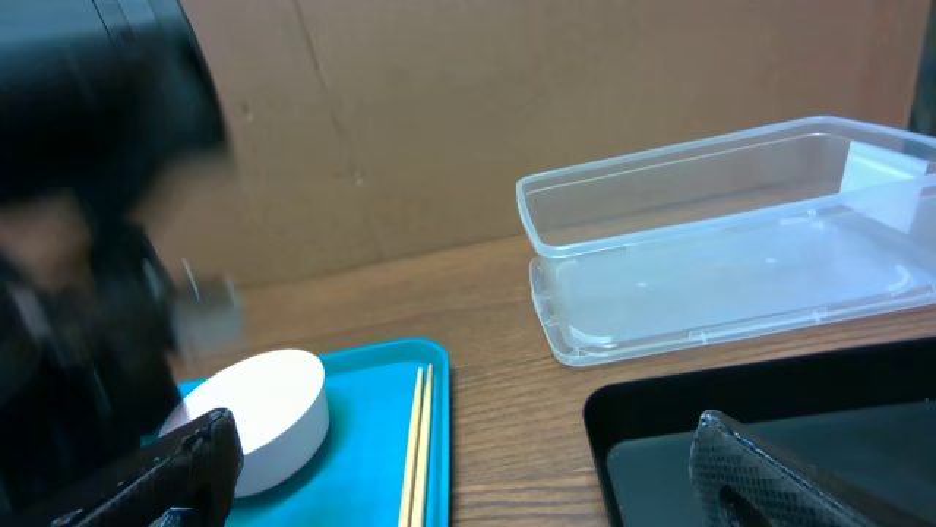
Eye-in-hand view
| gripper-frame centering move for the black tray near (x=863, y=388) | Right by 240 mm, then down by 116 mm. |
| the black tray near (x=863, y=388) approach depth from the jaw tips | 156 mm. |
